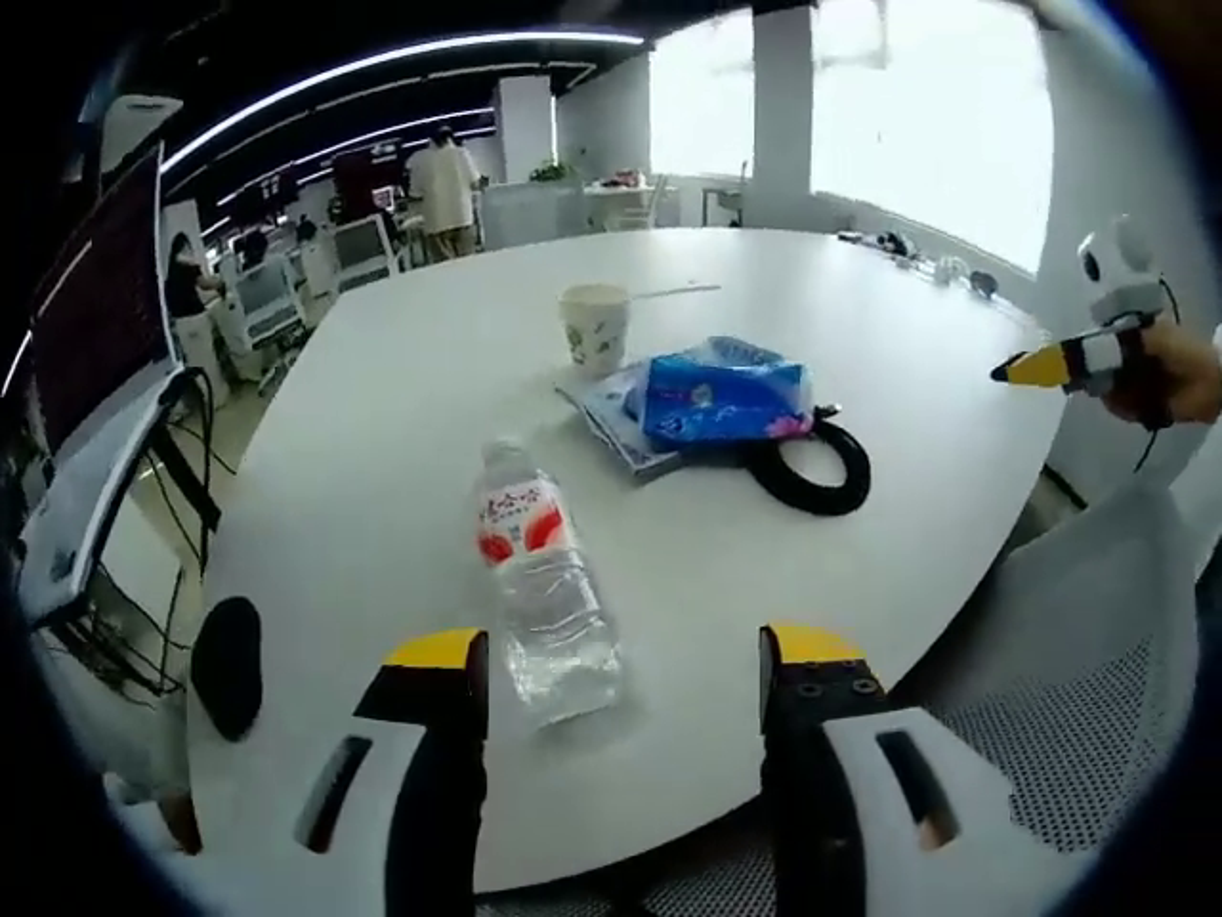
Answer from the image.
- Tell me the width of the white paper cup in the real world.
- 0.060m
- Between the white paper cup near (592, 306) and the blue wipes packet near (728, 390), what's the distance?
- 0.141m
